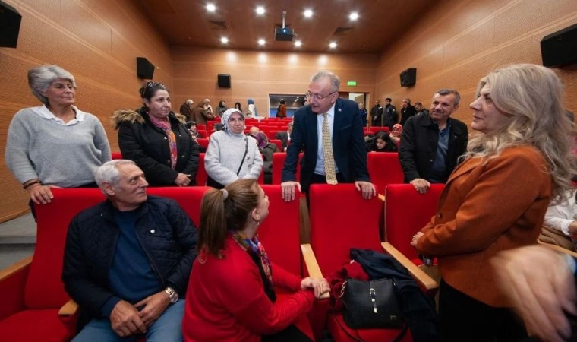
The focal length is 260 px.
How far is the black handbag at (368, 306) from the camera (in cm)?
114.1
